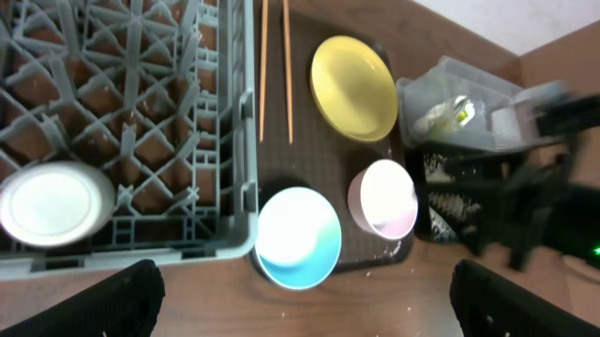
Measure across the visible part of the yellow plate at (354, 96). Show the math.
Physical size ~ 18.5 cm
Opposite edges: (326, 41), (380, 138)
Apparent size = sqrt((380 - 326)**2 + (138 - 41)**2) = 111 px
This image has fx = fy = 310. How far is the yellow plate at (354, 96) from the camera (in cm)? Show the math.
Distance = focal length * physical size / apparent size = 310 * 18.5 / 111 = 51.7 cm
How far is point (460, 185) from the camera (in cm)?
26.4
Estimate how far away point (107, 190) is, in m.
0.26
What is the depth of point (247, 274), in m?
0.37
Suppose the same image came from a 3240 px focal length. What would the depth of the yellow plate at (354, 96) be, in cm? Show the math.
Distance = focal length * physical size / apparent size = 3240 * 18.5 / 111 = 540.0 cm
